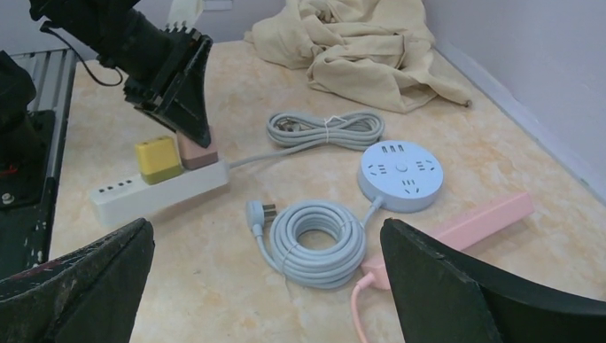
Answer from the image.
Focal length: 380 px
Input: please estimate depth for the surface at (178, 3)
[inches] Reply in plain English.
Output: Roughly 15.9in.
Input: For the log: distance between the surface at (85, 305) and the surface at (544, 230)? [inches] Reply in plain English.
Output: 21.4in
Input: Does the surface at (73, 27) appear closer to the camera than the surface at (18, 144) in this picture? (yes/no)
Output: yes
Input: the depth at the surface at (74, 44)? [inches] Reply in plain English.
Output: About 29.4in from the camera.
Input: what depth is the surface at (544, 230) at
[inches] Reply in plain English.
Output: About 19.6in from the camera.
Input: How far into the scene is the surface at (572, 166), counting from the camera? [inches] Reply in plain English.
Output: About 23.5in from the camera.
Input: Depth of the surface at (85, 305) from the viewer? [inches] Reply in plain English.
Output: Around 3.6in.
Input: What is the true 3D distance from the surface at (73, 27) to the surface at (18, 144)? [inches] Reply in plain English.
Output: Somewhere around 10.2in.
